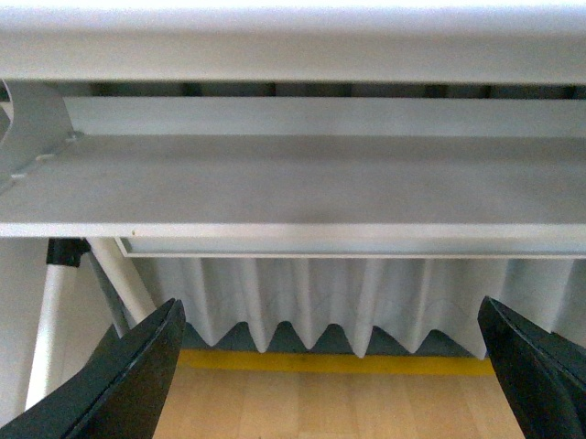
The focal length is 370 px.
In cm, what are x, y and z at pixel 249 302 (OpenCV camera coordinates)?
(-9.2, 16.6, 78.4)

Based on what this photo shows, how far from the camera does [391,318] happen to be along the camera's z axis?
838mm

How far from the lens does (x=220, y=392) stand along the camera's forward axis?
0.780 metres

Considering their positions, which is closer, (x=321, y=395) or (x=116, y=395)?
(x=116, y=395)

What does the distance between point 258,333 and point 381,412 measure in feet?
0.997

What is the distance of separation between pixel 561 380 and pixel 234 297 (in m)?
0.799

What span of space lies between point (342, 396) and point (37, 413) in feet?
2.634

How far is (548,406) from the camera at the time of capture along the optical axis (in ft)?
0.247

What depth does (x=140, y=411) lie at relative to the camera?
0.256 ft

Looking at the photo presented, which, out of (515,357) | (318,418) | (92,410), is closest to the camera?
(92,410)

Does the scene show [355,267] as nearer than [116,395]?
No

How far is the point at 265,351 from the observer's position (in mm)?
823

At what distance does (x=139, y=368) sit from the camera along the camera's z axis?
7.6cm

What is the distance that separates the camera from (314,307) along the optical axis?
81.0 cm

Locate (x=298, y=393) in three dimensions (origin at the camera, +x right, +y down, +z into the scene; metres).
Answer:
(0.012, 0.363, 0.781)

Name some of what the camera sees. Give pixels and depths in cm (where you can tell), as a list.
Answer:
- pleated white cloth skirt [303,303]: 78.1 cm
- flat grey shelf [294,183]
- white metal table [294,56]

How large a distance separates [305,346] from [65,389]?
80.6 centimetres

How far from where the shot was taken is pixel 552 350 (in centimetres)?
7.5
